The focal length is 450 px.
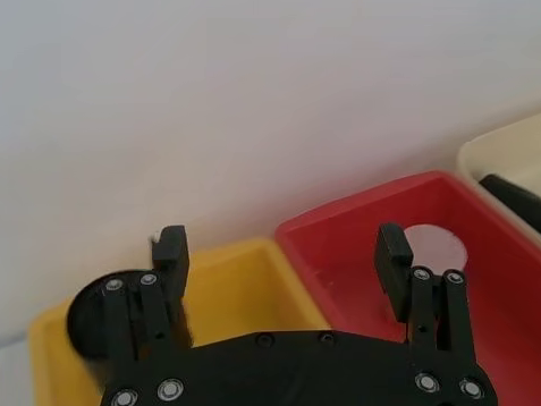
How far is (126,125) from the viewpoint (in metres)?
0.291

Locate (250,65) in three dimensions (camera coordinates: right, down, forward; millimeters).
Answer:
(-14, -94, 305)

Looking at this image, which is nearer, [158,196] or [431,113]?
[158,196]

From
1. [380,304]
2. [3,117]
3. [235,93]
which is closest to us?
[3,117]

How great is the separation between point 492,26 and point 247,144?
0.827 feet

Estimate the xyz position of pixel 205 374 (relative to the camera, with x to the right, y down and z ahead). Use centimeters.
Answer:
(-1.6, 4.3, 11.2)

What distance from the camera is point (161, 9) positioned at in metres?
0.256

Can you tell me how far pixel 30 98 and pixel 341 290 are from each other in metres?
0.280

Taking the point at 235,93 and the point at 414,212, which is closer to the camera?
the point at 235,93

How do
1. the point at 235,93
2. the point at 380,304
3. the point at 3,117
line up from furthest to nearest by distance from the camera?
the point at 380,304 → the point at 235,93 → the point at 3,117

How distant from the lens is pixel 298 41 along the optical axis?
0.312m

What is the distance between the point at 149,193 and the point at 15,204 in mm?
86

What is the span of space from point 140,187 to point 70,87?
0.087 metres

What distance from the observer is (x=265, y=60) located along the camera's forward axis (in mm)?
309

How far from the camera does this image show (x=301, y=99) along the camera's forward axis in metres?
0.343

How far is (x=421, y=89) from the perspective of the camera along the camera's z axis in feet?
1.310

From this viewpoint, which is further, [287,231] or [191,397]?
[287,231]

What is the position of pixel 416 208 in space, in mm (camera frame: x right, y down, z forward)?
(138, 5, 420)

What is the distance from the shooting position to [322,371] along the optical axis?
11.2 centimetres

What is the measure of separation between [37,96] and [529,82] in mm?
468

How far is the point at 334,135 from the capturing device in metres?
0.382

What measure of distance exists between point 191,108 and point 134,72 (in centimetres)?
4.6

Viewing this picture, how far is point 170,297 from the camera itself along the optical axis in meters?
0.149
